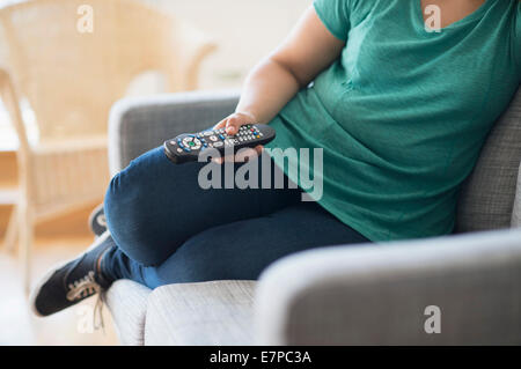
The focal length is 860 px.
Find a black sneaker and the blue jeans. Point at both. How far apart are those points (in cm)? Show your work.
Black sneaker: at (71, 281), depth ≈ 170.3 cm
Blue jeans: at (206, 224), depth ≈ 153.1 cm
Offset in the image plane ≈ 30.5 cm
Depth offset = 170.3 - 153.1 = 17.2 cm
Total distance = √(offset in the image plane² + depth offset²) = √(30.5² + 17.2²) = 35.0 cm
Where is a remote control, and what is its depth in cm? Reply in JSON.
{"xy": [215, 141], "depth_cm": 150.1}
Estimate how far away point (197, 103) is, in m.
1.781
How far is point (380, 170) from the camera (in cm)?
157.2
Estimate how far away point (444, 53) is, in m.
1.537
